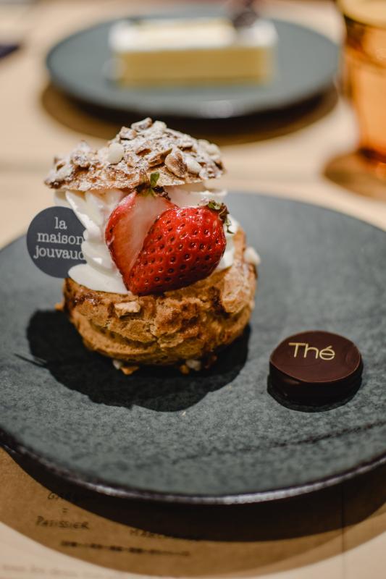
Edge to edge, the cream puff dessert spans 67 millimeters.
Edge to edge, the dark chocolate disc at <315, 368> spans 34 millimeters.
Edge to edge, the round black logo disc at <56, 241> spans 27 millimeters.
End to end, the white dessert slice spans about 103 millimeters.
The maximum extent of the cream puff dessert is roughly 96 millimeters.
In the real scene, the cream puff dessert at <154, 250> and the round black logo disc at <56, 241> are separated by 46 millimeters, point to point.
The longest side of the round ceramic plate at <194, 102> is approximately 175 millimeters.
